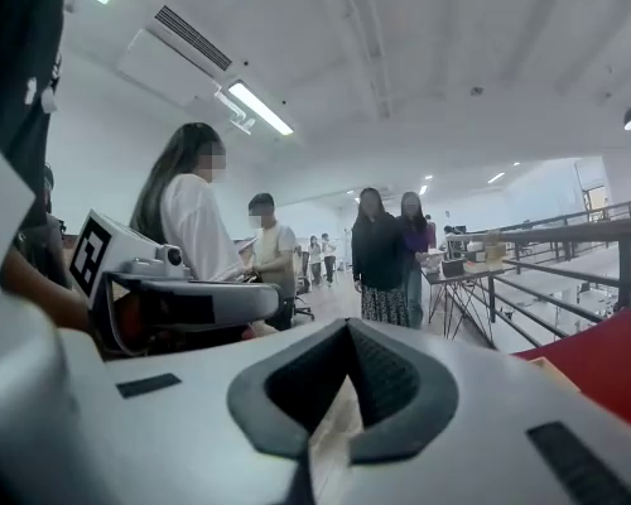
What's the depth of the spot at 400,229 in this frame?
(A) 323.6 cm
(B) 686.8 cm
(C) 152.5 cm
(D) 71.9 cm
C
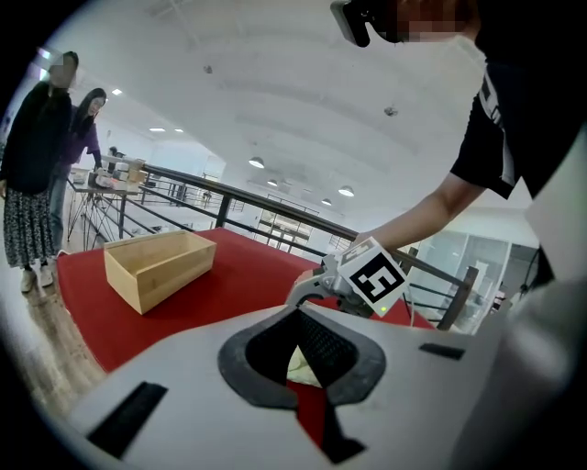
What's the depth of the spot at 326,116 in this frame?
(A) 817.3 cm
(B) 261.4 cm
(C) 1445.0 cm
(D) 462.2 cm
B
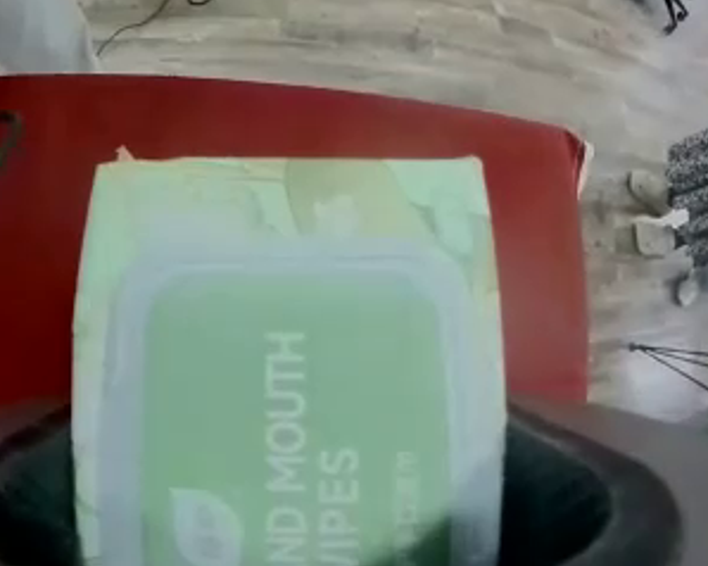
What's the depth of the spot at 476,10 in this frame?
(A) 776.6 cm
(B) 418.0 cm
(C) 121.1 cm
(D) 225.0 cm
C
